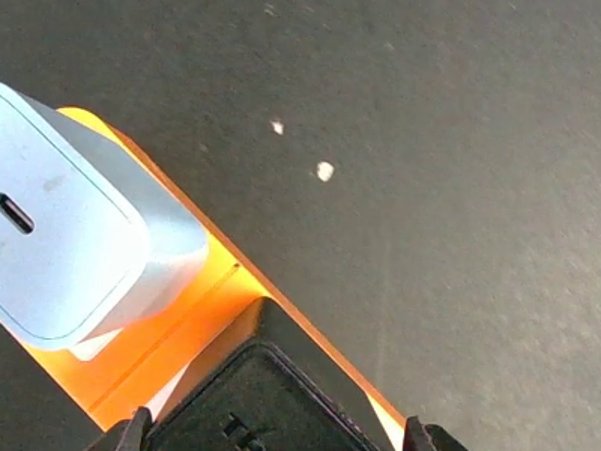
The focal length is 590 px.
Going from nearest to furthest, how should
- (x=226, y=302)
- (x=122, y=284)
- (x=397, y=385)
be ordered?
1. (x=122, y=284)
2. (x=226, y=302)
3. (x=397, y=385)

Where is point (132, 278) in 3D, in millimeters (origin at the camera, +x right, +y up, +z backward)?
(-25, -8, -85)

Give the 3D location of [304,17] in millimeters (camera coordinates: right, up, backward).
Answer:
(1, 57, -163)

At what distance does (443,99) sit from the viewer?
16.3 centimetres

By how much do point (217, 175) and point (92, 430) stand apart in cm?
7.9

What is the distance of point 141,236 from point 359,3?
10.7cm

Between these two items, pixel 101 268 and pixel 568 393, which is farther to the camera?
pixel 568 393

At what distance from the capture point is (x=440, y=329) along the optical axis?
0.161 metres

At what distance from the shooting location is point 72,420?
0.160 m

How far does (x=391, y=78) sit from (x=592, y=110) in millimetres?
55

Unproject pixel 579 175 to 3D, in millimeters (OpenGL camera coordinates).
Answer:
(75, 13, -162)

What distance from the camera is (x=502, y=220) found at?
0.162 metres

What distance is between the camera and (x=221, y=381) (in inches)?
3.16

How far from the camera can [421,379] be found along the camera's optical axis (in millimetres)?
160

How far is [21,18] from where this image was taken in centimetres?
16.3

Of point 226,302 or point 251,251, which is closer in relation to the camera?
point 226,302

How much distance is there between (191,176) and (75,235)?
0.077 metres

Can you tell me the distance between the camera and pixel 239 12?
0.163 m

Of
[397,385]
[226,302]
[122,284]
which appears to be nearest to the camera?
[122,284]

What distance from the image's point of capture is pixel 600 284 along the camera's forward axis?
16.1 centimetres

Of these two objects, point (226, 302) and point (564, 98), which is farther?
point (564, 98)

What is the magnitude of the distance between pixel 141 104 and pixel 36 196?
81 millimetres
